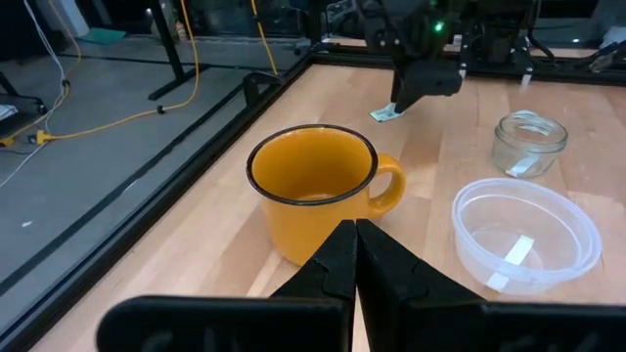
The real width of the jar at (531, 136) is roughly 7.1 cm.
Measured from the camera, the closer of the jar at (531, 136) and the amber handled mug at (316, 164) is the amber handled mug.
